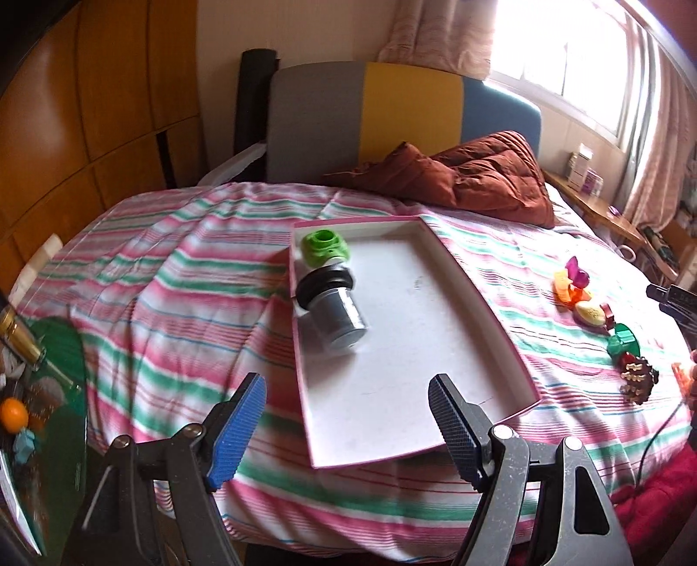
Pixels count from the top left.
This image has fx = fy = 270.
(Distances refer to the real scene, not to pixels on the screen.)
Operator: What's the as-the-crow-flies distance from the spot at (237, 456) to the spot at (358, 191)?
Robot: 50.0 centimeters
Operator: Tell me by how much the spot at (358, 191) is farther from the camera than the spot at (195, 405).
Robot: 29.8 centimeters
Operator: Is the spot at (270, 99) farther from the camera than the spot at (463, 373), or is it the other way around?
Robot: The spot at (270, 99)
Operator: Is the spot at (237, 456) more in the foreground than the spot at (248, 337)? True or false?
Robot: True
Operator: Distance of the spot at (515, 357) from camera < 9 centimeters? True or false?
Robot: False
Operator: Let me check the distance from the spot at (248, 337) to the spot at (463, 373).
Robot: 20.8 centimeters
